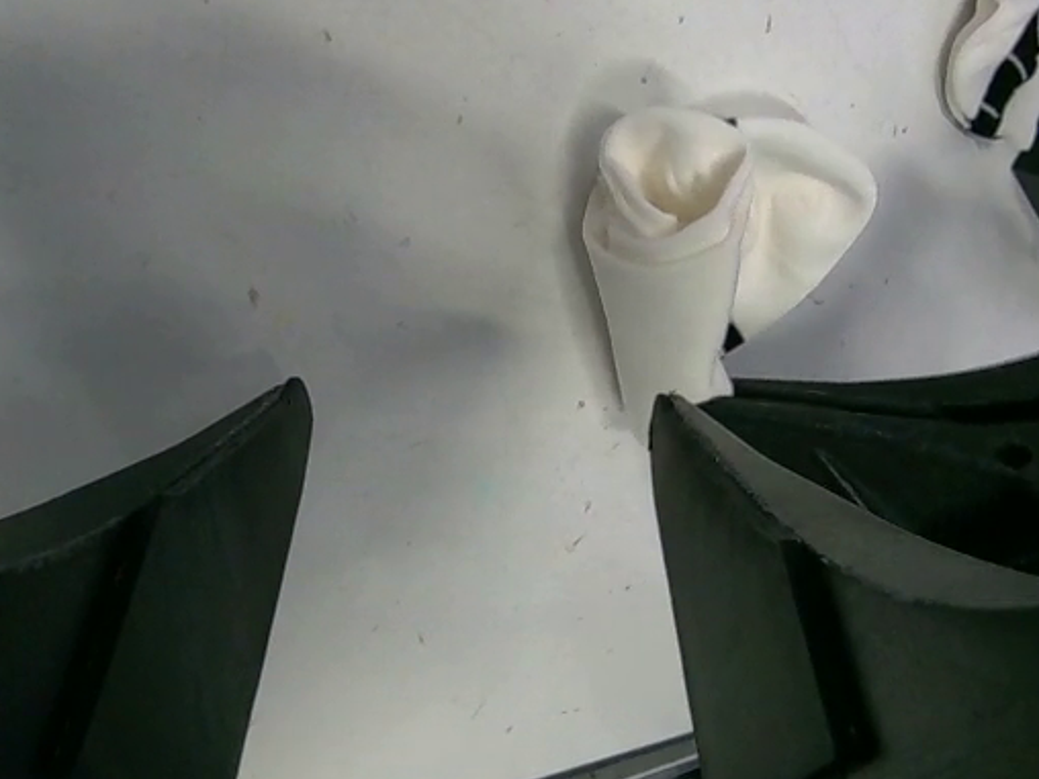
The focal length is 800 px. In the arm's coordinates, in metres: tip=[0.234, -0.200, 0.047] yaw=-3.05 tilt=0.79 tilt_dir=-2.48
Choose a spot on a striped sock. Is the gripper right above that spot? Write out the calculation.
Striped sock: at (1033, 31)
Going straight down, the gripper lands at: (371, 328)
Error right in the picture ~ 0.268 m
Error up in the picture ~ 0.042 m
Picture right, in the arm's axes = (cos(yaw), sin(yaw)) = (cos(-3.05), sin(-3.05)) = (-0.996, -0.091)
Picture up, in the arm's axes = (-sin(yaw), cos(yaw)) = (0.091, -0.996)
Move = error right * picture right + error up * picture up = 0.268 * (-0.996, -0.091) + 0.042 * (0.091, -0.996) = (-0.263, -0.066) m
Goal = tip + move = (0.234, -0.200) + (-0.263, -0.066) = (-0.029, -0.266) m
Distance to move = sqrt((-0.263)**2 + (-0.066)**2) = 0.271 m
Lined up (within 0.02 m)? 0.271 >= 0.02, so no
